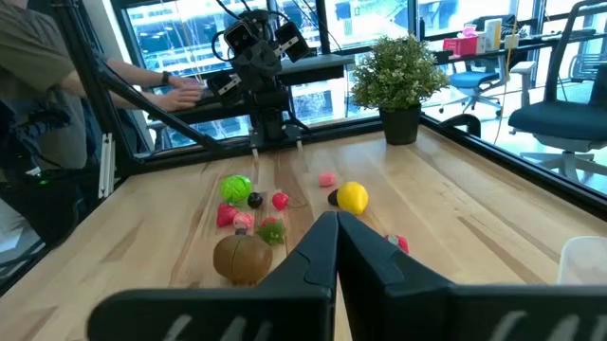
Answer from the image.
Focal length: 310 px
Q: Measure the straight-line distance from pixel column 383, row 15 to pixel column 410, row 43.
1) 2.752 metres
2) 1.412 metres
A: 1)
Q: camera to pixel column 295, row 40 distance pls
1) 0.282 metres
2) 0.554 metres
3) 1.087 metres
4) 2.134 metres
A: 2)
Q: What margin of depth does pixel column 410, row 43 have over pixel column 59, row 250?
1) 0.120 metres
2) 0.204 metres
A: 1)
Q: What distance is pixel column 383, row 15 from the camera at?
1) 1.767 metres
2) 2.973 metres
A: 2)
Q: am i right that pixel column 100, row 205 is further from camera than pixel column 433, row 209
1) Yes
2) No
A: 1)
